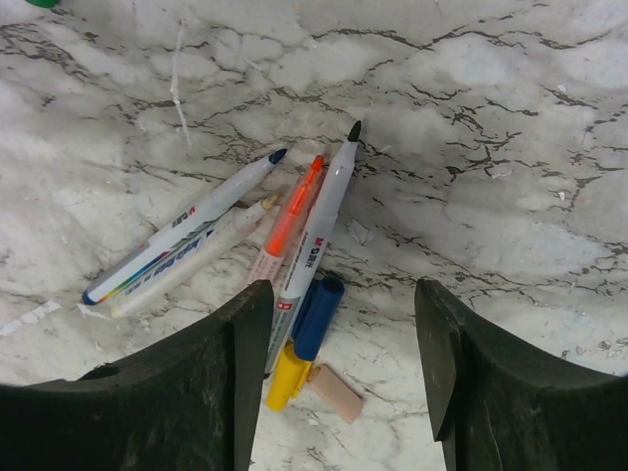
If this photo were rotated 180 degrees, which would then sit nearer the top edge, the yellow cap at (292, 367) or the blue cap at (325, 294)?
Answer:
The yellow cap
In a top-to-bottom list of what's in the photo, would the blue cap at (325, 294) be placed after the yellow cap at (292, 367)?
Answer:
No
